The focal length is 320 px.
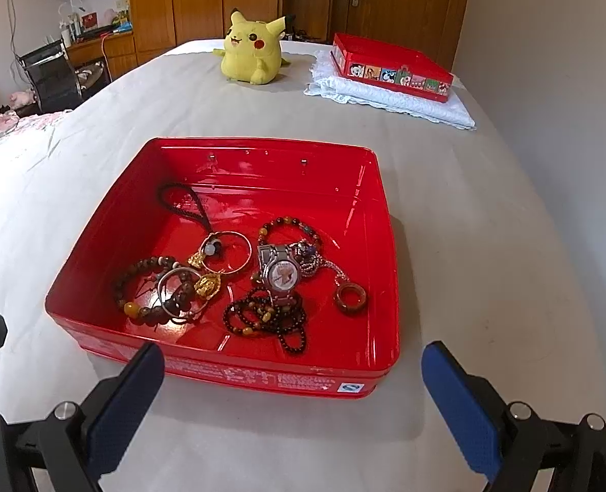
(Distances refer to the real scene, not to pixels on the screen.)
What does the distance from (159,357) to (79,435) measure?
0.047 meters

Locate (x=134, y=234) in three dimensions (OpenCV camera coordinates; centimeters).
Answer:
(-17.3, -1.3, 29.1)

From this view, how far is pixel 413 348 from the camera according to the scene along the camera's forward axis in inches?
9.43

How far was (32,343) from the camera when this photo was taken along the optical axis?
0.203 metres

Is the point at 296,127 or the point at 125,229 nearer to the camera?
the point at 125,229

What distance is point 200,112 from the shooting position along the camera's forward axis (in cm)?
49.2

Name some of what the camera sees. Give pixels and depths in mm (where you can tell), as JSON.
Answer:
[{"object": "silver watch", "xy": [279, 272], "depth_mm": 241}, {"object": "gold bangle", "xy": [241, 251]}, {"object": "white lace cloth", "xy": [395, 101]}, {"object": "brown bead bracelet", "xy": [139, 292]}, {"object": "dark bead necklace", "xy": [267, 318]}, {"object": "yellow plush toy", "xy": [251, 49], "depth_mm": 516}]

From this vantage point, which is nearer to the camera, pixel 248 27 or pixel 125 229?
pixel 125 229

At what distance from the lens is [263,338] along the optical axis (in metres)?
0.238

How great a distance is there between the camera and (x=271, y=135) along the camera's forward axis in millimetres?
444

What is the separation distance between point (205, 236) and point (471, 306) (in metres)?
0.273

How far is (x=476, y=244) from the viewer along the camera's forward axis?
0.328 metres

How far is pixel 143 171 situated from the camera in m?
0.300

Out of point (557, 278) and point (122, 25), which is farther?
point (122, 25)

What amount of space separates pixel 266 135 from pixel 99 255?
0.296 m

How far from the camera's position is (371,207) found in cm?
29.9

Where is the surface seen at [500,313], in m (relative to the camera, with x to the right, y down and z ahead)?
(0.201, 0.066, 0.266)

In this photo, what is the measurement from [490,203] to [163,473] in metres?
0.482
